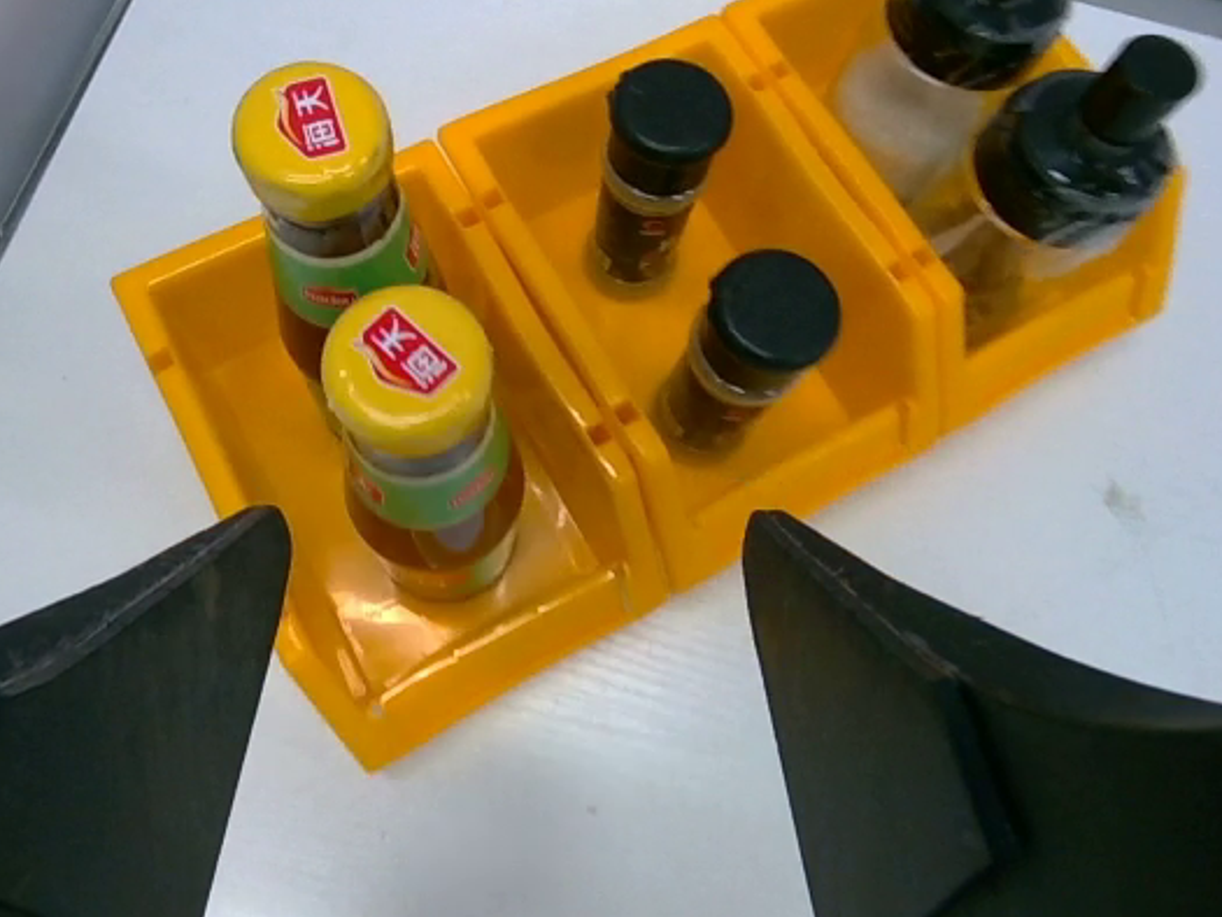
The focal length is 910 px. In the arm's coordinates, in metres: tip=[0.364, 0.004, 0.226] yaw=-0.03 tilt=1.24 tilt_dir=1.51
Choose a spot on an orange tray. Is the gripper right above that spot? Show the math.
Orange tray: at (489, 685)
Where the gripper would land: (490, 644)
Offset right in the image: about 0.000 m
Offset up in the image: about -0.012 m
Image right, in the arm's axes = (cos(yaw), sin(yaw)) = (cos(-0.03), sin(-0.03)) = (1.000, -0.030)
Image up, in the arm's axes = (-sin(yaw), cos(yaw)) = (0.030, 1.000)
Move = offset right * image right + offset up * image up = 0.000 * (1.000, -0.030) + (-0.012) * (0.030, 1.000) = (0.000, -0.012) m
Goal = tip + move = (0.364, 0.004) + (0.000, -0.012) = (0.364, -0.008) m
Length of the move = sqrt(0.000^2 + (-0.012)^2) = 0.012 m
Lined up (within 0.02 m)? 0.012 < 0.02, so yes
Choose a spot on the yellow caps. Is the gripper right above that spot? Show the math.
Yellow caps: at (308, 129)
Where the gripper would land: (490, 644)
Offset right in the image: about -0.044 m
Offset up in the image: about 0.085 m
Image right, in the arm's axes = (cos(yaw), sin(yaw)) = (cos(-0.03), sin(-0.03)) = (1.000, -0.030)
Image up, in the arm's axes = (-sin(yaw), cos(yaw)) = (0.030, 1.000)
Move = offset right * image right + offset up * image up = -0.044 * (1.000, -0.030) + 0.085 * (0.030, 1.000) = (-0.041, 0.086) m
Goal = tip + move = (0.364, 0.004) + (-0.041, 0.086) = (0.323, 0.090) m
Length of the move = sqrt((-0.041)^2 + 0.086^2) = 0.095 m
Lined up (within 0.02 m)? 0.095 >= 0.02, so no
